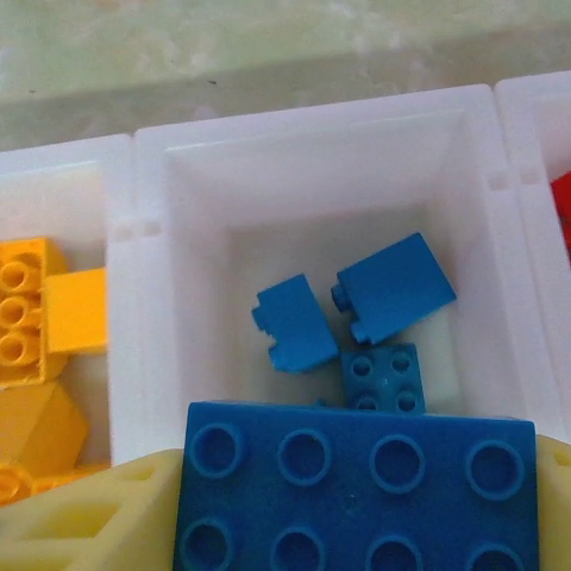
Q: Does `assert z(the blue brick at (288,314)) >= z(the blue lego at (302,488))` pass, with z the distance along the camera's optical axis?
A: yes
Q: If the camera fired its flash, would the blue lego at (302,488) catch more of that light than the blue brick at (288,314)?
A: yes
